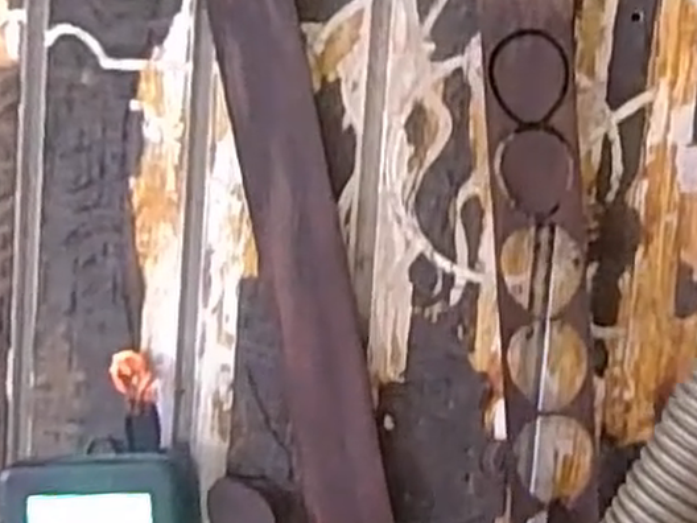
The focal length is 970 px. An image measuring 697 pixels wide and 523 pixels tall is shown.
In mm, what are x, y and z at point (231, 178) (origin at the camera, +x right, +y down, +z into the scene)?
(-65, -46, 560)

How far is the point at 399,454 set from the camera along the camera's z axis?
21.53 inches

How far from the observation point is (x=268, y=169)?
1.792 feet

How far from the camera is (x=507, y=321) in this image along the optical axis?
52.9 cm

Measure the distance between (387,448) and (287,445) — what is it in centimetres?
5.9

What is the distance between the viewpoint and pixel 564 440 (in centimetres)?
52.9

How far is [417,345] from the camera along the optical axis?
0.545 meters

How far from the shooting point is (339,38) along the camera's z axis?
1.807 feet

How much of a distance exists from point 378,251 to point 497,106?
0.103 m

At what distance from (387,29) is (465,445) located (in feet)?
0.776

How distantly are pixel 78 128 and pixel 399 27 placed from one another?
194mm

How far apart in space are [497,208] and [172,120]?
193 millimetres

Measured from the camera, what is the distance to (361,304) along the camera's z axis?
0.554m

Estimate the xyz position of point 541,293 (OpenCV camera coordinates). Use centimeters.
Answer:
(11.1, 1.9, 54.3)

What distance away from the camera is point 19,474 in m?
0.551

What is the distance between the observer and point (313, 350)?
0.542 meters

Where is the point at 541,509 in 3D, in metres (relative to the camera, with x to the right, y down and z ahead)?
(0.110, 0.140, 0.529)

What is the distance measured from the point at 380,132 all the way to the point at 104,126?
0.525ft
